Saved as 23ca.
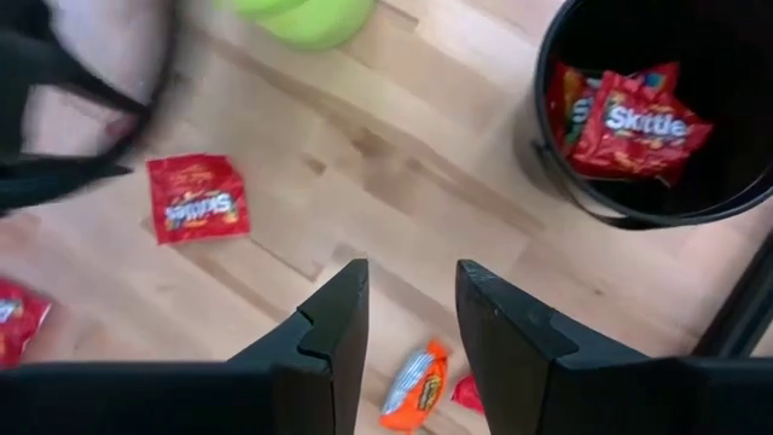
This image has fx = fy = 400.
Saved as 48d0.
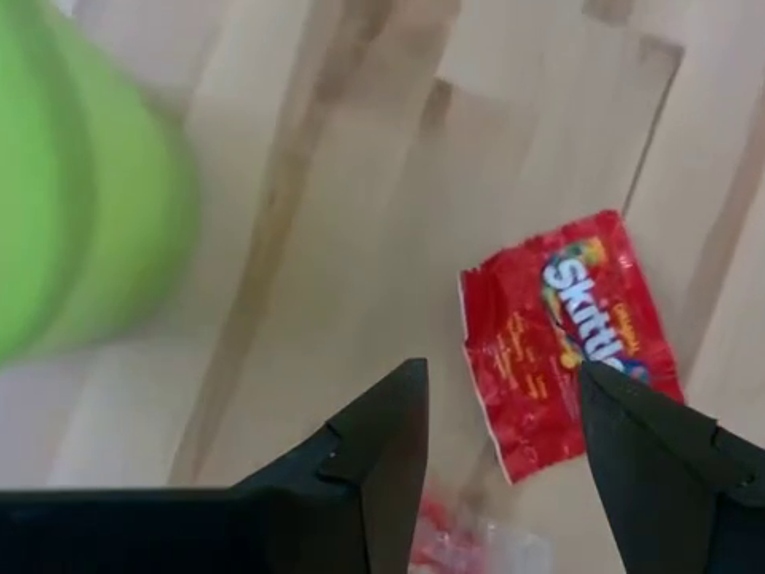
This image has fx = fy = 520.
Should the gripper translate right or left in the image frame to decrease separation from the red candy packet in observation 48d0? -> Right.
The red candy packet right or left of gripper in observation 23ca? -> Left.
